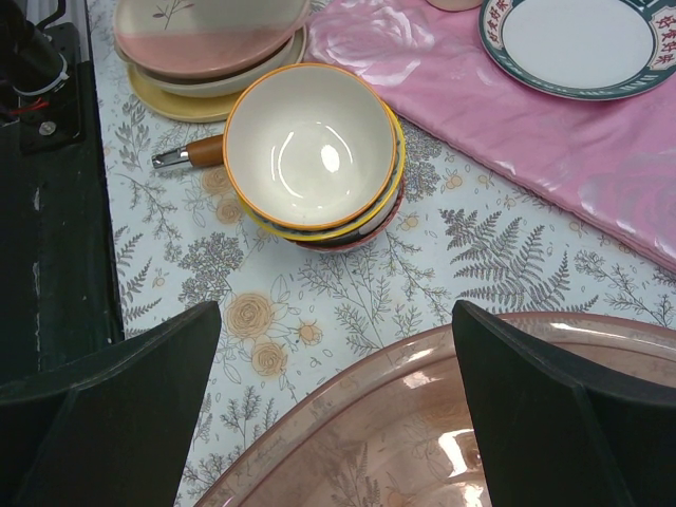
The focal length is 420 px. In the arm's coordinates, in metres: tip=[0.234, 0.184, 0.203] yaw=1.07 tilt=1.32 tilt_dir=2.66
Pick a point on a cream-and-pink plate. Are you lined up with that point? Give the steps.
Cream-and-pink plate: at (195, 39)
Where the gripper would land, going straight down: (356, 388)
Offset right in the image ≈ -0.155 m
Offset up in the image ≈ 0.328 m
Image right, in the arm's axes = (cos(yaw), sin(yaw)) = (cos(1.07), sin(1.07)) = (0.480, 0.877)
Image up, in the arm's axes = (-sin(yaw), cos(yaw)) = (-0.877, 0.480)
Move = offset right × image right + offset up × image up = -0.155 × (0.480, 0.877) + 0.328 × (-0.877, 0.480) = (-0.362, 0.022) m
New position = tip + move = (0.234, 0.184) + (-0.362, 0.022) = (-0.128, 0.206) m
Distance to move = √((-0.362)² + 0.022²) = 0.363 m
Lined up (within 0.02 m)? 0.363 ≥ 0.02, so no
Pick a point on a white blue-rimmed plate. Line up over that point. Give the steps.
White blue-rimmed plate: at (585, 50)
Where the gripper would land, going straight down: (356, 388)
Offset right in the image ≈ 0.240 m
Offset up in the image ≈ 0.328 m
Image right, in the arm's axes = (cos(yaw), sin(yaw)) = (cos(1.07), sin(1.07)) = (0.480, 0.877)
Image up, in the arm's axes = (-sin(yaw), cos(yaw)) = (-0.877, 0.480)
Move = offset right × image right + offset up × image up = 0.240 × (0.480, 0.877) + 0.328 × (-0.877, 0.480) = (-0.172, 0.368) m
New position = tip + move = (0.234, 0.184) + (-0.172, 0.368) = (0.062, 0.552) m
Distance to move = √((-0.172)² + 0.368²) = 0.406 m
Lined up to begin with (within 0.02 m)? 0.406 ≥ 0.02, so no
